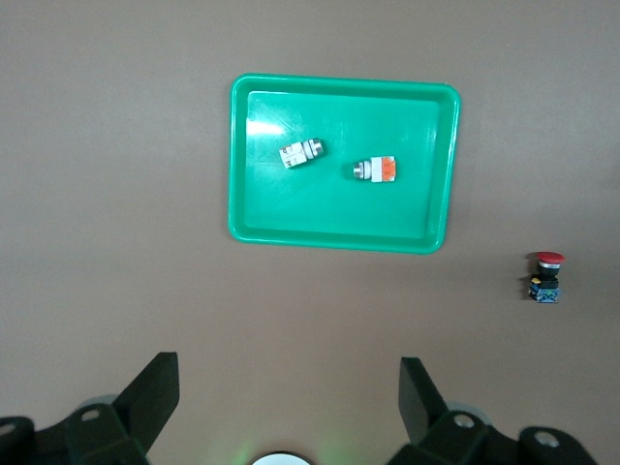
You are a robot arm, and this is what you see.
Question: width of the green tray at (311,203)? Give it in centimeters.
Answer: I'd estimate 33.4 cm.

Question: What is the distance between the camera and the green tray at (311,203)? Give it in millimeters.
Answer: That's 600 mm.

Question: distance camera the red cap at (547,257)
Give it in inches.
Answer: It's 23.0 in away.

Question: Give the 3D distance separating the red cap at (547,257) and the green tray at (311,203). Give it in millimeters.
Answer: I get 381 mm.

